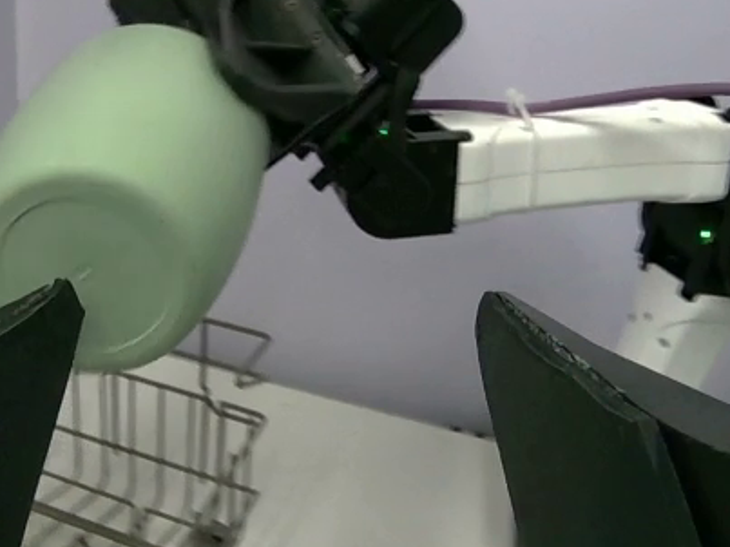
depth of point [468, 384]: 0.92 metres
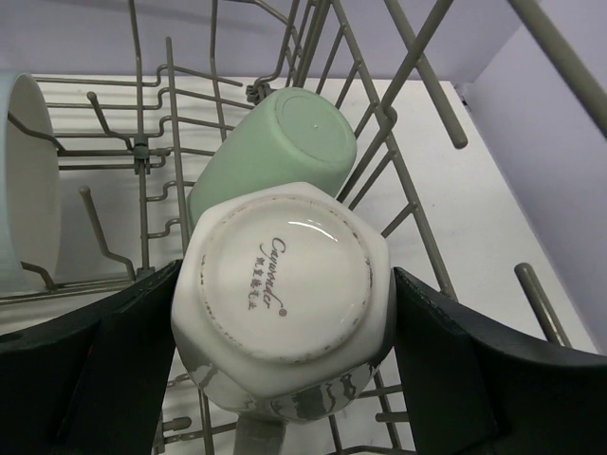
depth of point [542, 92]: 0.42 metres
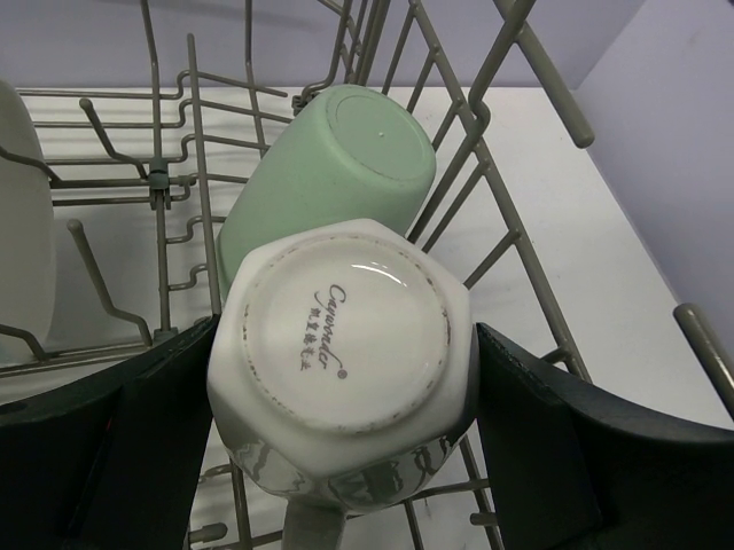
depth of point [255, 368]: 0.09 metres
